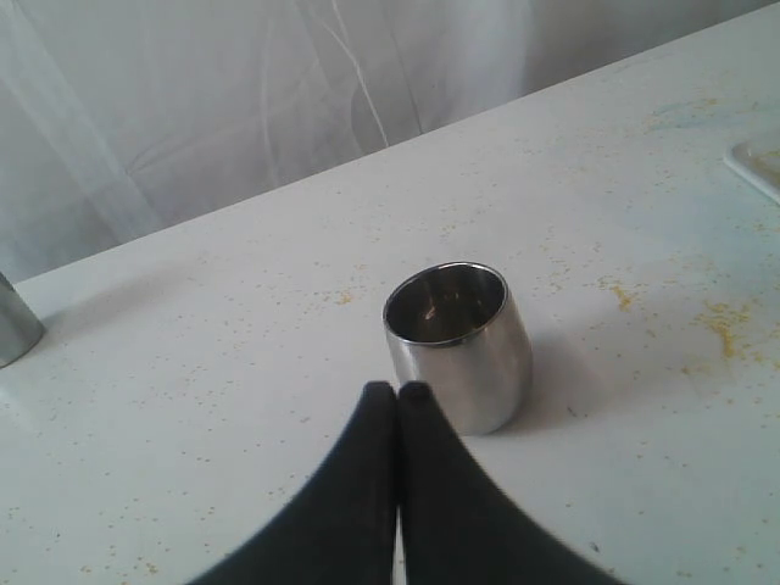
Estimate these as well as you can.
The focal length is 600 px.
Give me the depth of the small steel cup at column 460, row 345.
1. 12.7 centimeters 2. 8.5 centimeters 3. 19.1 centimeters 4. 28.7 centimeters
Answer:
4
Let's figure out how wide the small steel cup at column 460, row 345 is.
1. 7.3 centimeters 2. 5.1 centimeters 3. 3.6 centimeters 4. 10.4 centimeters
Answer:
1
